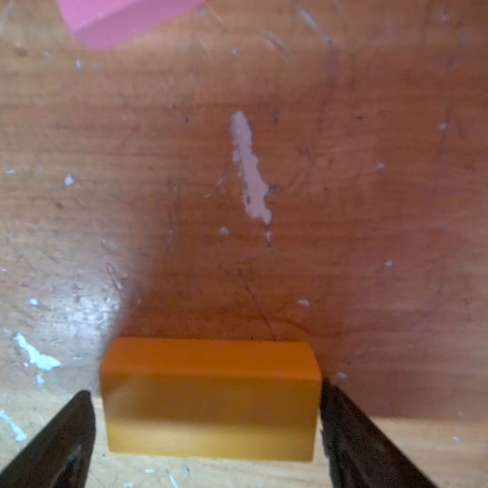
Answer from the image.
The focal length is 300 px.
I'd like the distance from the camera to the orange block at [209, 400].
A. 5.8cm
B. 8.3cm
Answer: B
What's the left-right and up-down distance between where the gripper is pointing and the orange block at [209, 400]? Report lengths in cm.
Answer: 0.1cm left / 1.3cm up
